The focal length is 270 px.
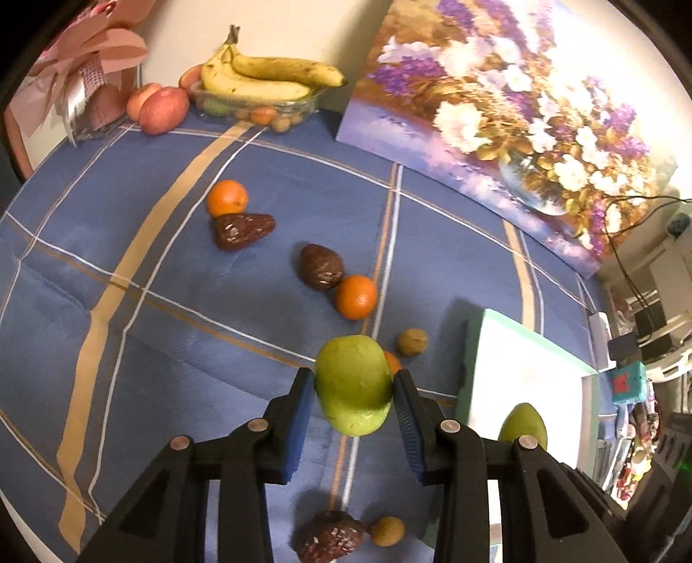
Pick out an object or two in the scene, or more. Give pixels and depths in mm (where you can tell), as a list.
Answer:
- flower painting [497,108]: 242 mm
- pink bouquet [87,65]
- small tan fruit [412,341]: 213 mm
- brown fruit [331,541]
- round green fruit [352,390]: 111 mm

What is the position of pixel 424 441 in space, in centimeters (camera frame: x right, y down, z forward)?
(2.2, 4.0, 6.9)

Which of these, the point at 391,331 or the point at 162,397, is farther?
the point at 391,331

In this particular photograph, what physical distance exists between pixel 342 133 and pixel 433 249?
206mm

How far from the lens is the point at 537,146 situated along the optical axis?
262 millimetres

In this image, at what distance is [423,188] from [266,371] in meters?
0.299

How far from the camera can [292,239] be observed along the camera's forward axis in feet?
0.771

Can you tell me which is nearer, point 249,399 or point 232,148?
point 249,399

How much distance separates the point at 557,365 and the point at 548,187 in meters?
0.274

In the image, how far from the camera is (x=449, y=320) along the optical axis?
252 mm

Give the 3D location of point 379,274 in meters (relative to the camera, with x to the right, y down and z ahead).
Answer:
(0.028, -0.028, 0.248)

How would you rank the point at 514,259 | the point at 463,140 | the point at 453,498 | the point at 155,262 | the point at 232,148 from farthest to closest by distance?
the point at 514,259 → the point at 463,140 → the point at 232,148 → the point at 155,262 → the point at 453,498

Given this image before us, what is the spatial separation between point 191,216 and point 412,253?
22.7 cm

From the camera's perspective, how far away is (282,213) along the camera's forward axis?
0.243 m

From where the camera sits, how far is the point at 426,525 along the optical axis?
0.541 feet

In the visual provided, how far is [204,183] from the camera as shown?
231 mm

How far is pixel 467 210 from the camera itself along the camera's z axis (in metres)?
0.341

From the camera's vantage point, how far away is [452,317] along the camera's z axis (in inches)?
10.02
